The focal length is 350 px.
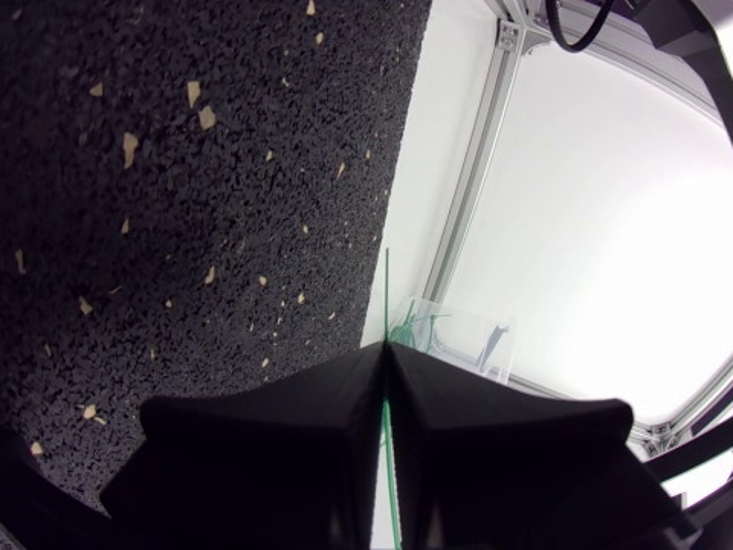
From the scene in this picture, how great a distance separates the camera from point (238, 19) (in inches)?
2.52

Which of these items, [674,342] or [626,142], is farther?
[674,342]

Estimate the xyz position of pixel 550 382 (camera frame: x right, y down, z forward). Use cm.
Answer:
(42.9, 26.1, 71.1)

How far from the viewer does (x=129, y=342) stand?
0.078 m

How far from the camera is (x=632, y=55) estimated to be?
304 millimetres

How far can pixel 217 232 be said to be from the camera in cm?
9.7

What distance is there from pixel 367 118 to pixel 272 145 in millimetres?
64

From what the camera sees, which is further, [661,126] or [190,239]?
[661,126]

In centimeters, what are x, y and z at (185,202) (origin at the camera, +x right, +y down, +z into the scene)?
(-4.8, -1.8, 8.1)

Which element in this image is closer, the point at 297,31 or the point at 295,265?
the point at 297,31

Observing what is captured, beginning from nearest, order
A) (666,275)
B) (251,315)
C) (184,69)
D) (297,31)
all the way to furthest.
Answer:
1. (184,69)
2. (297,31)
3. (251,315)
4. (666,275)

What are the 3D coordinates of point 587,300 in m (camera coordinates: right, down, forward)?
(0.423, 0.054, 0.572)

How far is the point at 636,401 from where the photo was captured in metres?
0.615

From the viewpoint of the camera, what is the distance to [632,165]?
418 millimetres

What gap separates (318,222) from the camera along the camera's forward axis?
152 millimetres

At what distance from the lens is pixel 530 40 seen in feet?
1.229

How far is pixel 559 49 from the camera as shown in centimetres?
38.7

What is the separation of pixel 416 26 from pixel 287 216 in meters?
0.121

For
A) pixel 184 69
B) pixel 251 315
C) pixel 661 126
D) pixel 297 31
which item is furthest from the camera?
pixel 661 126

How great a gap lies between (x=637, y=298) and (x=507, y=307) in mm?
275

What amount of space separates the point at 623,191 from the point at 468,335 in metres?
0.358

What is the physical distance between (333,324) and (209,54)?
18.6 centimetres

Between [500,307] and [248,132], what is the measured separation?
67.3 cm
